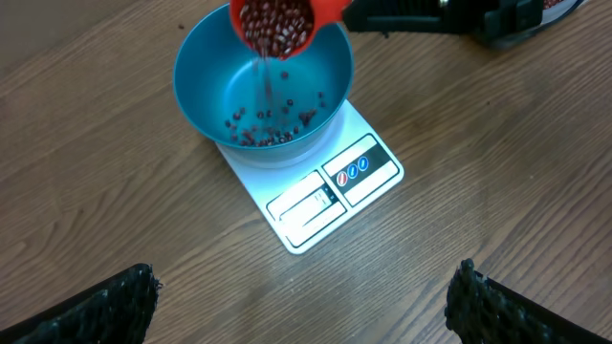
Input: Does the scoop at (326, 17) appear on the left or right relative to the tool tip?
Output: Right.
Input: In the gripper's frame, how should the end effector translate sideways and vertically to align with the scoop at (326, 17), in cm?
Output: Right by 1.4 cm and up by 7.4 cm.
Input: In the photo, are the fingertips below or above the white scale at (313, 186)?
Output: Below.
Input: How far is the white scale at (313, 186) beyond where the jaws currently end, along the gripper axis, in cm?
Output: Approximately 22.0 cm.
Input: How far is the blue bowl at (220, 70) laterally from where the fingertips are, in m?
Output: Left by 0.094 m.
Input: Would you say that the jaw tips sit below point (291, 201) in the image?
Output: Yes.
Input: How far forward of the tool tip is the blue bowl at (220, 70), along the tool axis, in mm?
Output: Approximately 281 mm.
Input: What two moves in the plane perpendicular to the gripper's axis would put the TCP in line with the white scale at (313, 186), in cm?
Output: Right by 0.7 cm and down by 8.7 cm.
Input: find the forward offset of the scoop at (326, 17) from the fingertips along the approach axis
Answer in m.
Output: Approximately 0.171 m.
